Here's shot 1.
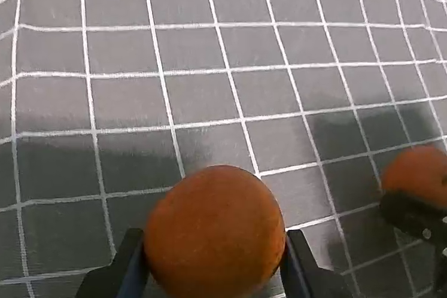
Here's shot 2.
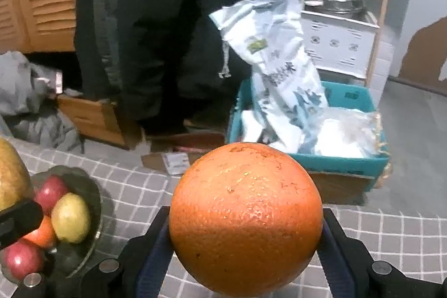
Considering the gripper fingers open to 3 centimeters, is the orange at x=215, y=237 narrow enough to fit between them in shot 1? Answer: No.
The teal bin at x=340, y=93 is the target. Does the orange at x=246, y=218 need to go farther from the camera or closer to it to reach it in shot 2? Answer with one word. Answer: Farther.
